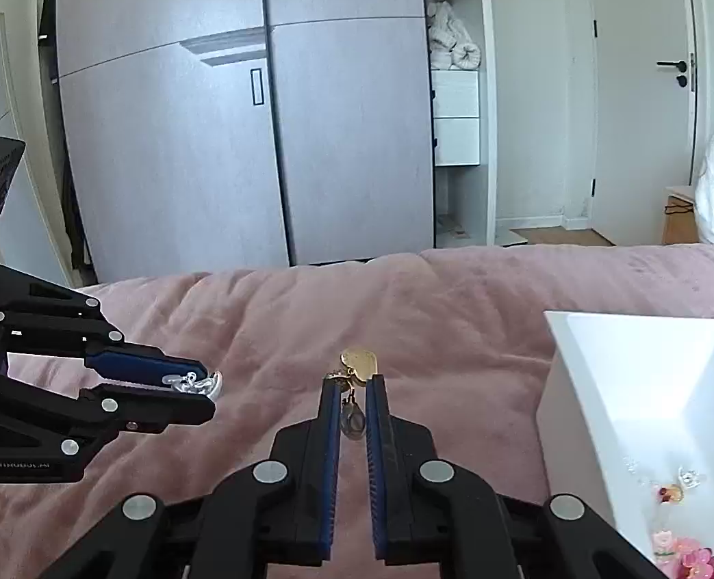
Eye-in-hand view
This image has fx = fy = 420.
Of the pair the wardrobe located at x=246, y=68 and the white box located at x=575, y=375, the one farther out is the wardrobe.
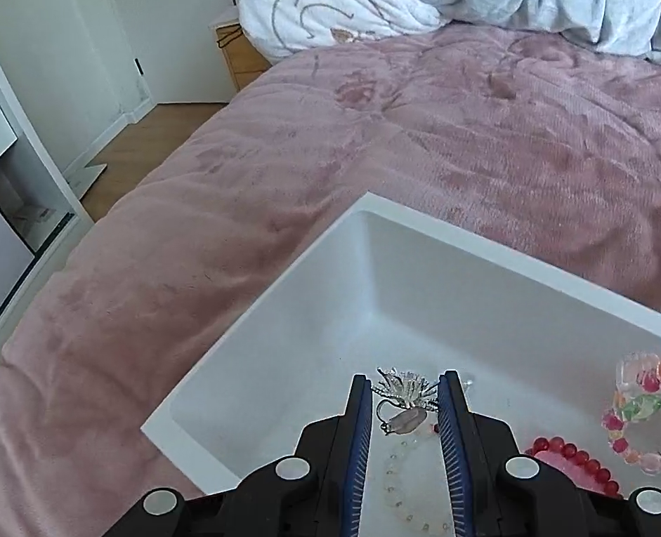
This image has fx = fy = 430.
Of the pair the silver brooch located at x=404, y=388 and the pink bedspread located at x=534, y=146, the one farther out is the pink bedspread.
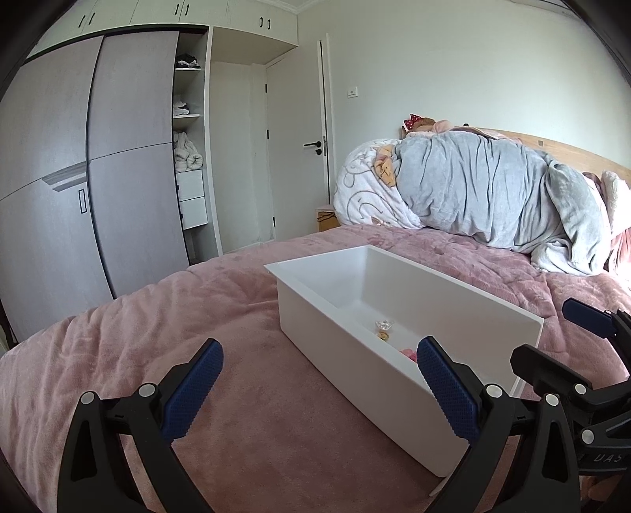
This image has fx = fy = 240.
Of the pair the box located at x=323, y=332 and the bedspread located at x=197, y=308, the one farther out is the bedspread.
